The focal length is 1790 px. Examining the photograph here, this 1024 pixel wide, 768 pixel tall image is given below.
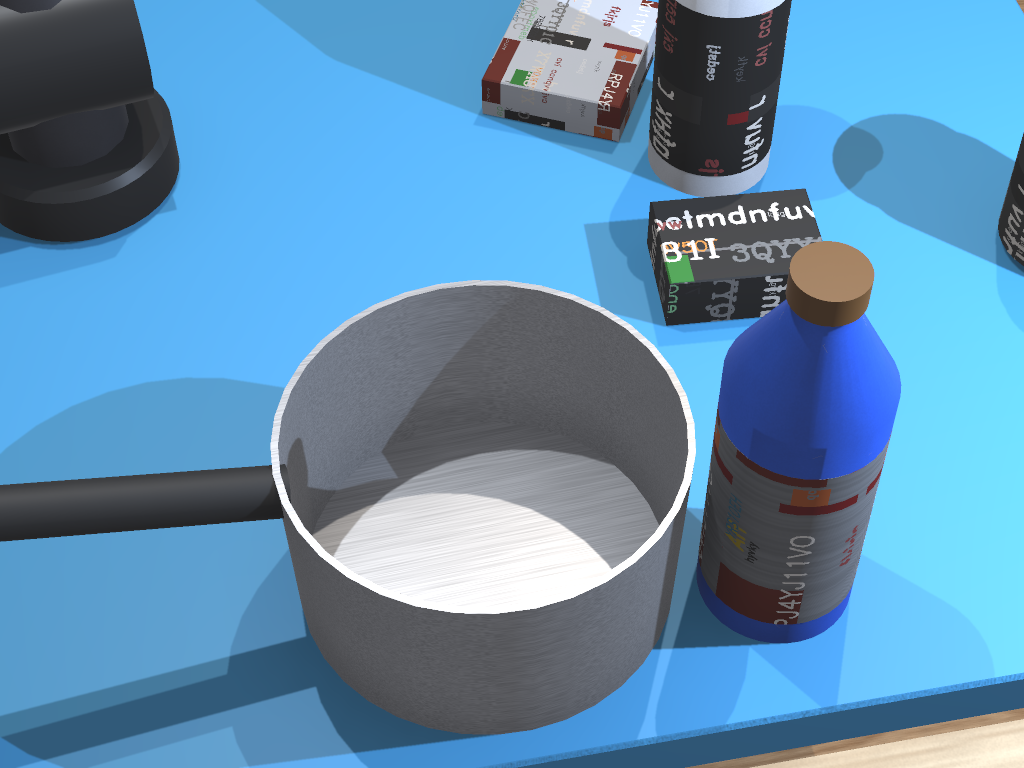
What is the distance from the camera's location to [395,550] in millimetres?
791

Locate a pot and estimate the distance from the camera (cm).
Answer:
[453, 502], 80.8 cm

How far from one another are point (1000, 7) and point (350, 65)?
378mm

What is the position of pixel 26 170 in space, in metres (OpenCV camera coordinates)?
(-0.245, -0.108, 0.905)

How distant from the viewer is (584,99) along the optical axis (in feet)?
3.12

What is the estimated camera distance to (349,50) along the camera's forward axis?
1018mm

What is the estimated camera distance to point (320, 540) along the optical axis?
79.5 cm

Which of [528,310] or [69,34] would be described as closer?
[528,310]

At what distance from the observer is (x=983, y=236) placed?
921mm

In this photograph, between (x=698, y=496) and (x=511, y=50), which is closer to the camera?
(x=698, y=496)

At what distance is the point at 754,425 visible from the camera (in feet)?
2.19

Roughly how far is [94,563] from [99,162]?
0.739 feet

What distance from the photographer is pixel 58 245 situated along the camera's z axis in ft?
3.02

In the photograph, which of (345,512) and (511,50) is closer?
(345,512)

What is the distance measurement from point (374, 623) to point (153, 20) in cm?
48.6

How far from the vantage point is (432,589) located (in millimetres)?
778

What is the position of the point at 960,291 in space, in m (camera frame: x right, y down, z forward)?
(0.224, -0.046, 0.896)

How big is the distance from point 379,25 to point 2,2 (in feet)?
0.83
